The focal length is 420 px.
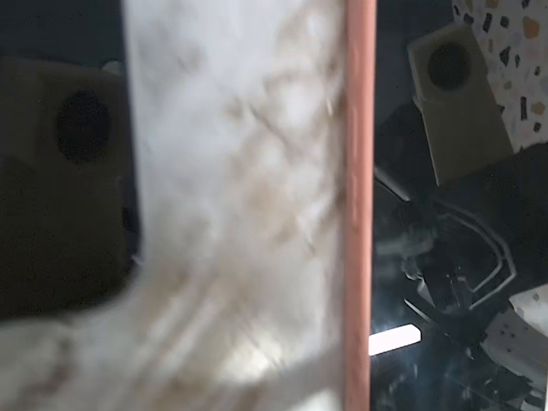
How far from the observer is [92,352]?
0.089 m

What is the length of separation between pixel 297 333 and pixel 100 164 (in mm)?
54

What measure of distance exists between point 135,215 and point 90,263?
10 mm

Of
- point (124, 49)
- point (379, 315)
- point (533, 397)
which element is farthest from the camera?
point (533, 397)

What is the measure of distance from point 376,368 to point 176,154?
6.6cm

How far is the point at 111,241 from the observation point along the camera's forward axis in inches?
3.20

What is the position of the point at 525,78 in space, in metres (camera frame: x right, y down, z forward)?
(0.069, -0.033, 0.106)

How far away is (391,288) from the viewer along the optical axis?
10.1 centimetres

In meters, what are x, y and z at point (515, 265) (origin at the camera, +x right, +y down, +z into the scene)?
(0.072, 0.017, 0.114)

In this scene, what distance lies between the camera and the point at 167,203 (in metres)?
0.090

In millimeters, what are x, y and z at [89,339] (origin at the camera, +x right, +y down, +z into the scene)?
(-33, 24, 88)

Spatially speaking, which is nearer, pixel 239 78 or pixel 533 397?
pixel 239 78

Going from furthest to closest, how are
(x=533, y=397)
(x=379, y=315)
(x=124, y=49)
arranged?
(x=533, y=397), (x=379, y=315), (x=124, y=49)

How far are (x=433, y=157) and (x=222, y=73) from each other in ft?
0.169

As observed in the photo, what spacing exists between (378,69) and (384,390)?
7.4 cm

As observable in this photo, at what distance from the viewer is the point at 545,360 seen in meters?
0.124

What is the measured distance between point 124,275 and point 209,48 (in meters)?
0.043

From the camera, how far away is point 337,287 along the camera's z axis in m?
0.105

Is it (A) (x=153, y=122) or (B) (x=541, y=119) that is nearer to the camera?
(A) (x=153, y=122)

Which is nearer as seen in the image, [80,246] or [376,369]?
[80,246]

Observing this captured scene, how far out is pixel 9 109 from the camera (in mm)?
75

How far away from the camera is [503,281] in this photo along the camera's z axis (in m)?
0.113

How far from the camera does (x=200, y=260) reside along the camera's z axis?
0.093 metres
